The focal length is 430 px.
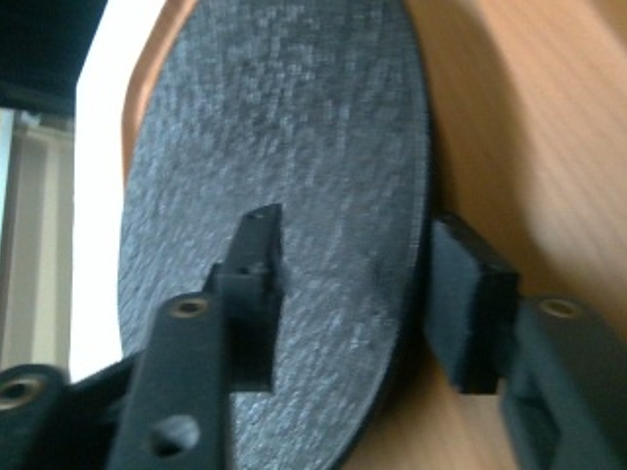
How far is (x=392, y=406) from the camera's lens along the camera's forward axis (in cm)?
11.7

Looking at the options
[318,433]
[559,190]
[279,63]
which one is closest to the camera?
[559,190]

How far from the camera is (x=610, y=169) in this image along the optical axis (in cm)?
8.4

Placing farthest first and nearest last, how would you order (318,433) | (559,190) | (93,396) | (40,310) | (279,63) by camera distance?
(40,310), (279,63), (318,433), (559,190), (93,396)

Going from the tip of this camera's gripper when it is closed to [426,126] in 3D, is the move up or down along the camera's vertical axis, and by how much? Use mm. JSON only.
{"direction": "up", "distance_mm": 26}

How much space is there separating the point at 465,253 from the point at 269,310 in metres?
0.036

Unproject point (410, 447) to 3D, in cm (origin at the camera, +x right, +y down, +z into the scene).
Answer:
(2.5, 5.6, 11.1)

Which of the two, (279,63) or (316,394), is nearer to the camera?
(316,394)

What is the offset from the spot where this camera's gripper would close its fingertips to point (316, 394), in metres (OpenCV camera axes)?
(-0.006, 0.042, 0.005)

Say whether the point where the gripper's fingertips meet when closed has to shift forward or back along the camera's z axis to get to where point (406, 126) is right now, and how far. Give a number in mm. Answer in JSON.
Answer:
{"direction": "back", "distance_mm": 17}

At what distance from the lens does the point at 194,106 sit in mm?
206

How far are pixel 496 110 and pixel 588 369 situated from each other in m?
0.068

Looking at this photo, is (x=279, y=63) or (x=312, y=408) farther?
(x=279, y=63)

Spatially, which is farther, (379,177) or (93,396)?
(379,177)

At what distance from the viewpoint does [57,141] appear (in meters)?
1.659

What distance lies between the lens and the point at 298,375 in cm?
12.5

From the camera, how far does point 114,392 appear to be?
2.62 inches

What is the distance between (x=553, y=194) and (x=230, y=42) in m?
0.145

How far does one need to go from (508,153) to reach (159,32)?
268 millimetres

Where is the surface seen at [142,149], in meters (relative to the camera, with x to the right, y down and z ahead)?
(-0.097, -0.048, 0.238)

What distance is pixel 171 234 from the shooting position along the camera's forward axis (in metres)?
0.212

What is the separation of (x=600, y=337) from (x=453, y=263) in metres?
0.024

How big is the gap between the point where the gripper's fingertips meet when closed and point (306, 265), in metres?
0.018

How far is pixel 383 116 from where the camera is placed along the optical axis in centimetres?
10.0

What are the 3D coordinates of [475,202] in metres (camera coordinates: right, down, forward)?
(0.039, -0.008, 0.103)

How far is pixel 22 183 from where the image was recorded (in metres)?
1.509

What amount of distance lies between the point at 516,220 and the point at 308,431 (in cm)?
7.6
